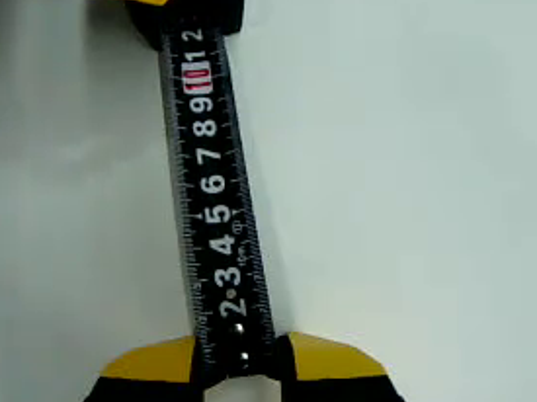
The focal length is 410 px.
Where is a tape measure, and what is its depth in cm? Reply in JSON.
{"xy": [233, 328], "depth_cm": 11.2}
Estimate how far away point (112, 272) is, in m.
0.134
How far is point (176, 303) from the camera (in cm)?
13.0
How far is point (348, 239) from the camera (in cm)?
13.3
